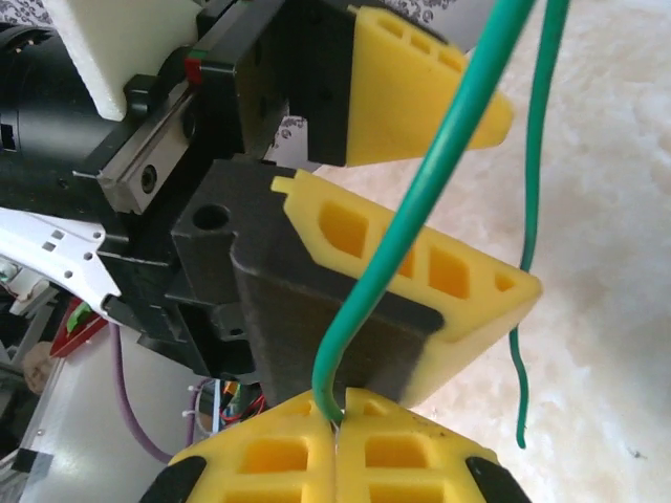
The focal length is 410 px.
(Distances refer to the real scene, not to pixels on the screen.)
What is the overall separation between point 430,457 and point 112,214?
77mm

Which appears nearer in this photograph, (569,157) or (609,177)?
(609,177)

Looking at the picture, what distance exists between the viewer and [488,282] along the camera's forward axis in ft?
0.27

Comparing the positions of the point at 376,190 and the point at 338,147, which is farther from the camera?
the point at 376,190

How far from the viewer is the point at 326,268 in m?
0.07

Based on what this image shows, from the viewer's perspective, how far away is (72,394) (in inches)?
25.46

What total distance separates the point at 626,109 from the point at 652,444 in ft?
0.78

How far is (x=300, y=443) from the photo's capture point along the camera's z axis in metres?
0.07

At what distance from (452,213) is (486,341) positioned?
0.29 m

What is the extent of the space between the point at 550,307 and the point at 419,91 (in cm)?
18.2

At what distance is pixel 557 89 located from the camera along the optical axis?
0.36m

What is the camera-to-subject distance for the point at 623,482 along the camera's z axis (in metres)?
0.19

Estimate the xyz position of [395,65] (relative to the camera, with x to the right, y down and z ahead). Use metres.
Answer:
(0.020, -0.063, 0.135)

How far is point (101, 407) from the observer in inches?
22.09

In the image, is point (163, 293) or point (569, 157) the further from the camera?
point (569, 157)

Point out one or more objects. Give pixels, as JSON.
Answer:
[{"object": "green cable", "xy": [419, 210]}]

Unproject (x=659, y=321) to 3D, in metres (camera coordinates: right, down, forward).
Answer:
(0.173, 0.035, 0.217)

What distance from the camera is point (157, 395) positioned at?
48.8 cm
